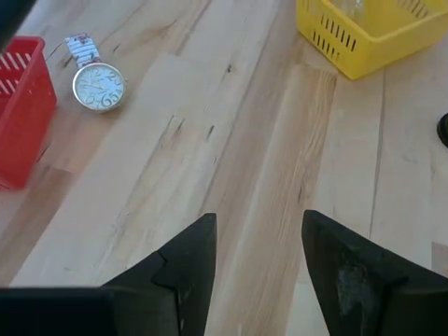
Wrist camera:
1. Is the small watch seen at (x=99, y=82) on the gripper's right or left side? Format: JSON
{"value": "left"}
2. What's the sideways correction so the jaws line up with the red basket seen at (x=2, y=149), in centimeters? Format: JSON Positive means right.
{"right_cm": -15.6}
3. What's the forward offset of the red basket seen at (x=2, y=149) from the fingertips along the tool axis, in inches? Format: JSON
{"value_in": 3.3}
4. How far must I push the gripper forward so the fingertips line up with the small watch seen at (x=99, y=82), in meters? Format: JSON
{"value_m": 0.163}
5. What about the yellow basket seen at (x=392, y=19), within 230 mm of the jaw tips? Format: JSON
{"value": false}
